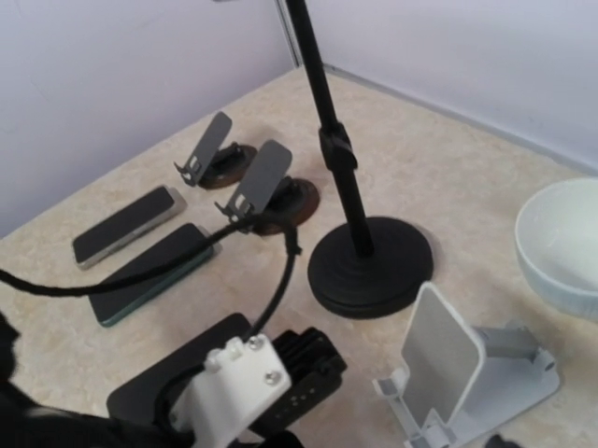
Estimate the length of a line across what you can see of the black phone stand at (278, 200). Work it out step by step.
Physical size ≈ 8.6 cm
Endpoints: (245, 174), (304, 221)
Apparent size = √((304 − 245)² + (221 − 174)²) = 75 px
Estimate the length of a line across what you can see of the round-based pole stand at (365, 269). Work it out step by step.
Physical size ≈ 10.8 cm
Endpoints: (311, 284), (431, 252)
Apparent size = √((431 − 311)² + (284 − 252)²) = 124 px
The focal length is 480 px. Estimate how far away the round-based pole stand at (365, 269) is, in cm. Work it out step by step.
Distance from the camera = focal length × physical size ÷ apparent size = 480 × 10.8 ÷ 124 = 41.8 cm
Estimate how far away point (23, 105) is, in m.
0.676
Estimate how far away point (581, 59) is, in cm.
39.9
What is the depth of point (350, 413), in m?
0.329
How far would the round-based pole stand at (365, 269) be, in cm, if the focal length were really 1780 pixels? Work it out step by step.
Distance from the camera = focal length × physical size ÷ apparent size = 1780 × 10.8 ÷ 124 = 155.0 cm
